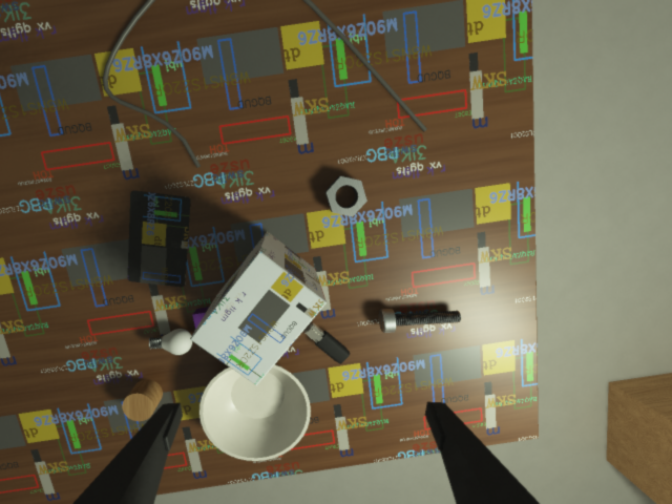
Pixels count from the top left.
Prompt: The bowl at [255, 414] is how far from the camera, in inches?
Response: 14.1 in.

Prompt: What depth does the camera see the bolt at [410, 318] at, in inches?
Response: 13.7 in.

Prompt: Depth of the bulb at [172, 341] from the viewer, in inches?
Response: 12.3 in.

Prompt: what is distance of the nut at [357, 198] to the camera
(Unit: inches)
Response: 12.6 in.

